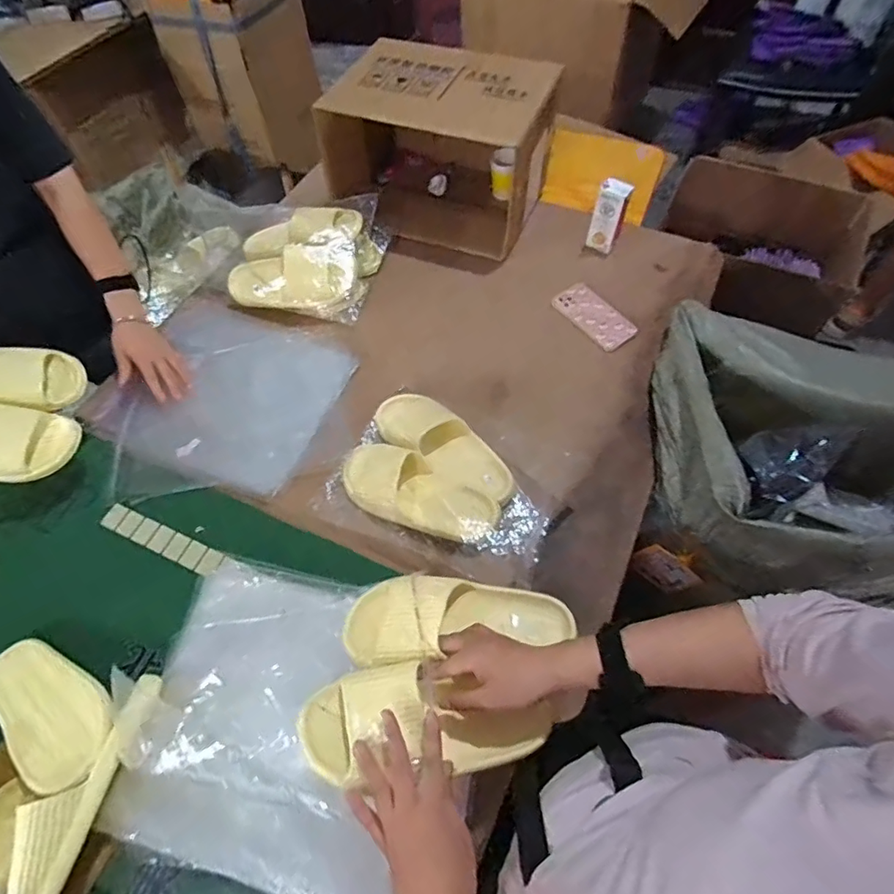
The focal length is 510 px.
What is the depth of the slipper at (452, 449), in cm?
81.9
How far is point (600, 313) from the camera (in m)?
0.957
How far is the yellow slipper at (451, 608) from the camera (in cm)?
55.3
